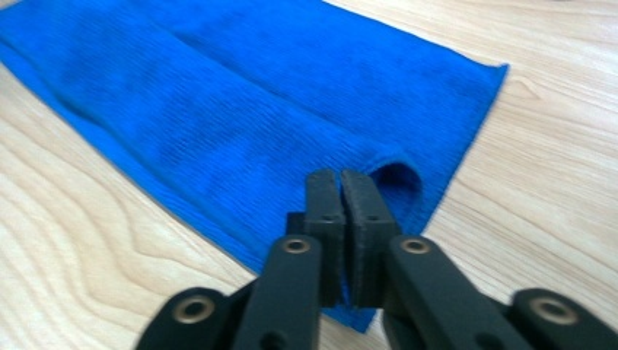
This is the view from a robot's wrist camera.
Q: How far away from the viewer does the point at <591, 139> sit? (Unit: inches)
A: I'd say 5.6 in.
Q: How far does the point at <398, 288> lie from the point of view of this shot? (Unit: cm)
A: It's roughly 6.3 cm from the lens.
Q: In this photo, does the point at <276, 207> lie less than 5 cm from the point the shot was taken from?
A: No.
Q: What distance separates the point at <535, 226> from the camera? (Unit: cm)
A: Roughly 12.7 cm.
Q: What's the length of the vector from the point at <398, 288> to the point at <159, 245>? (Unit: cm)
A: The distance is about 11.5 cm.
